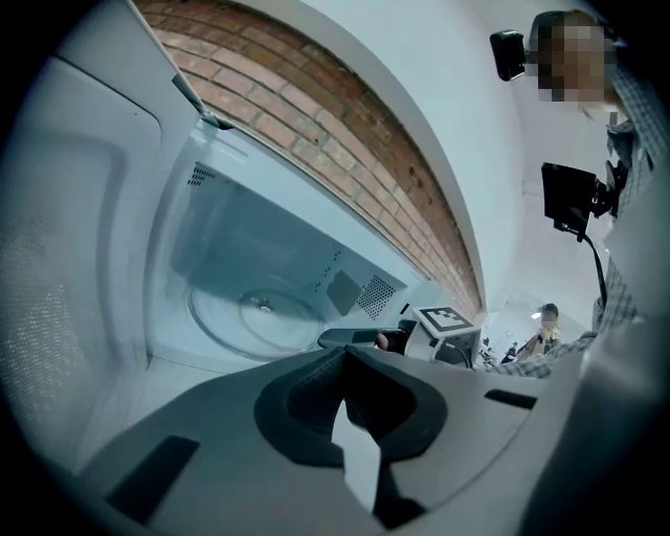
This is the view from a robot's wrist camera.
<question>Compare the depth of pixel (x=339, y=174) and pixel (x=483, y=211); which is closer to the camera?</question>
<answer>pixel (x=339, y=174)</answer>
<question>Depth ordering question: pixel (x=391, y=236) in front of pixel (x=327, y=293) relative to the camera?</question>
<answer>no</answer>
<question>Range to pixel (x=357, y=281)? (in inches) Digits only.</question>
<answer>13.2</answer>
